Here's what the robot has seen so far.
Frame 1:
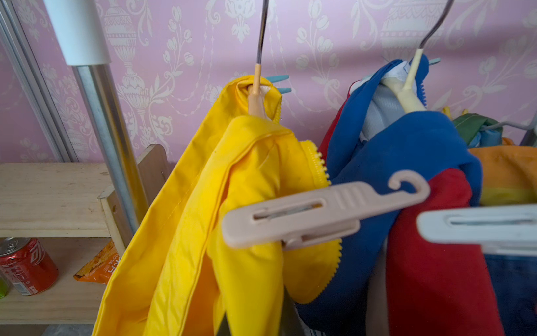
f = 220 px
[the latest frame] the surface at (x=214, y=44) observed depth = 426 millimeters
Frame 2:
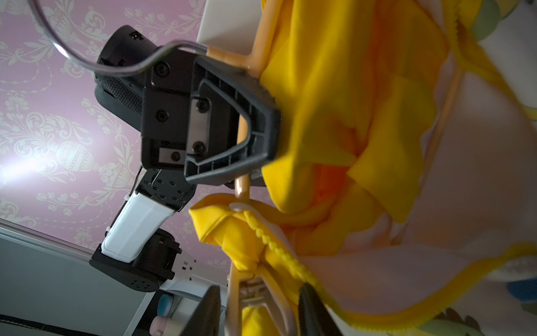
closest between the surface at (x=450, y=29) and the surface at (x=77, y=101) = The surface at (x=450, y=29)
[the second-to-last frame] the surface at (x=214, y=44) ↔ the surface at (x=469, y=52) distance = 412 millimeters
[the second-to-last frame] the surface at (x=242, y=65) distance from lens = 430 millimeters
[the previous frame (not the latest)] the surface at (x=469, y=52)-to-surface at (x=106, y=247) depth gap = 161 millimeters
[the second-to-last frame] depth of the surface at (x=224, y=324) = 67 millimeters
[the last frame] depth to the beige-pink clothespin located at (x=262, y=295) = 109 millimeters
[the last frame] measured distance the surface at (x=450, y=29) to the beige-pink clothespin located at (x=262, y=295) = 151 millimeters
